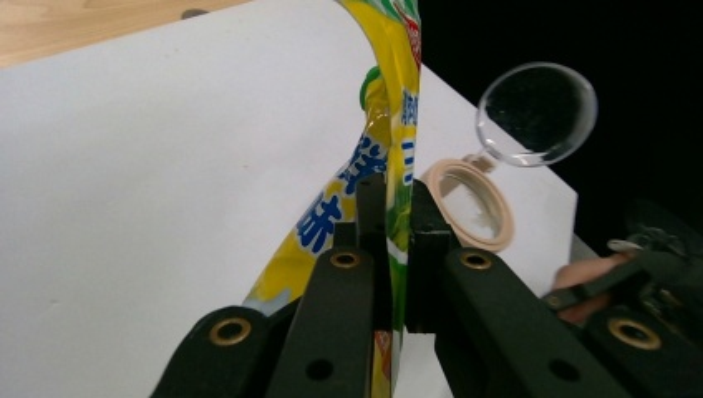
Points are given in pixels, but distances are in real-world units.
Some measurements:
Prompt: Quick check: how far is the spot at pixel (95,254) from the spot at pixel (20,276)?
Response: Approximately 35 millimeters.

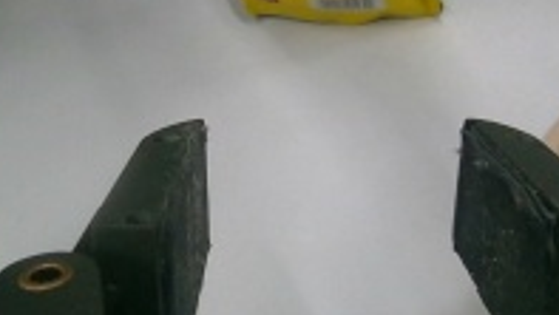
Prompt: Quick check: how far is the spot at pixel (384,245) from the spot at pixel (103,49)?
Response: Approximately 186 millimeters.

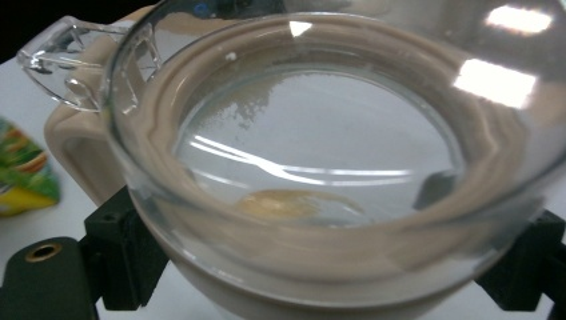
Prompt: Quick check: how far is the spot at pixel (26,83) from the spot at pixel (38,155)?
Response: Approximately 204 millimeters.

